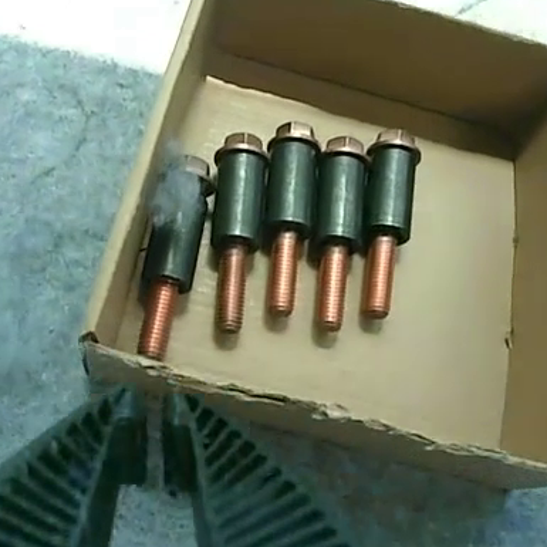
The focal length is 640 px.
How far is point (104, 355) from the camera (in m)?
0.170
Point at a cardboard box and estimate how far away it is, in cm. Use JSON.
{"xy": [489, 378], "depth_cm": 23.3}
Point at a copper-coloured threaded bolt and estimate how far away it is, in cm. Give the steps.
Pixel: (334, 259)
Edges: (325, 331), (337, 245)
Size in the image = sqrt((337 - 325)**2 + (331 - 245)**2) = 87 px
Physical size ~ 3.2 cm
Depth = focal length * physical size / size in the image = 640 * 3.2 / 87 = 23.5 cm
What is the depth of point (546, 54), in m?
0.237
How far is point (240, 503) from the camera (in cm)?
9.5
